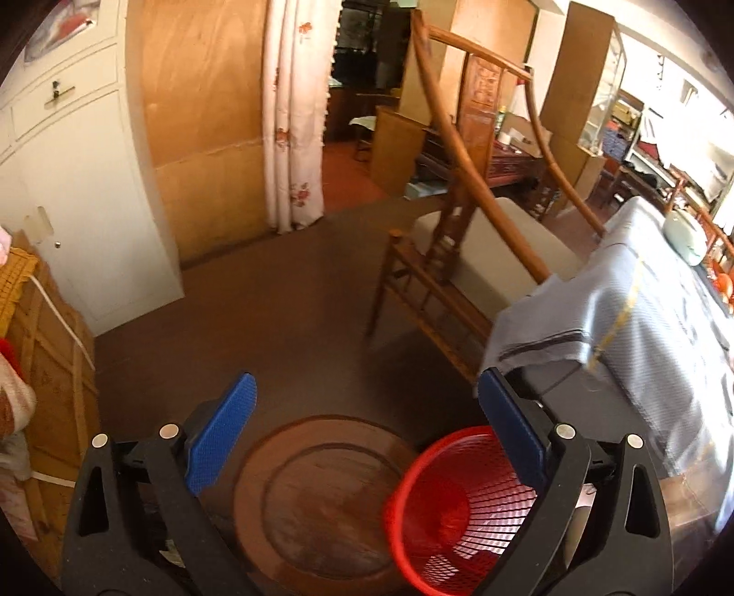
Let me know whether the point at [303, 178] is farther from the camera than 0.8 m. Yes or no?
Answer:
yes
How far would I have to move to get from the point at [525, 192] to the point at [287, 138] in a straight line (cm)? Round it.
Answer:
roughly 197 cm
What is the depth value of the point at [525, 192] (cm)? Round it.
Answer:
roughly 206 cm
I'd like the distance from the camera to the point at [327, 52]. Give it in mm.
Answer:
roughly 947 mm
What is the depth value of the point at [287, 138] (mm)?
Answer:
roughly 1159 mm
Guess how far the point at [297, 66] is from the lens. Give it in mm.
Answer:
roughly 899 mm
